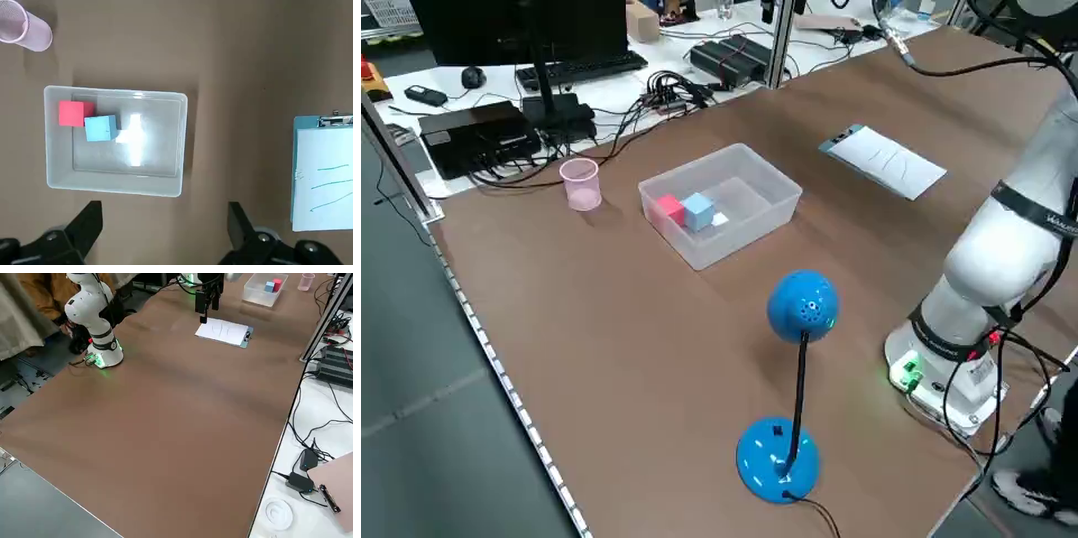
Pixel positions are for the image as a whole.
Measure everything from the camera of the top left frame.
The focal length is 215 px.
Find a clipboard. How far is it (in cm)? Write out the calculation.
Location: (296, 166)
Endpoints: (321, 115), (321, 230)
Apparent span = 230 - 115 = 115 px
Actual span ≈ 33.3 cm
Distance from the camera = focal length × actual span / apparent span = 215 × 33.3 / 115 = 62.3 cm
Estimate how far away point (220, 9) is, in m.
0.535
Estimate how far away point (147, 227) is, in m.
0.624
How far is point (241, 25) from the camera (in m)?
0.539
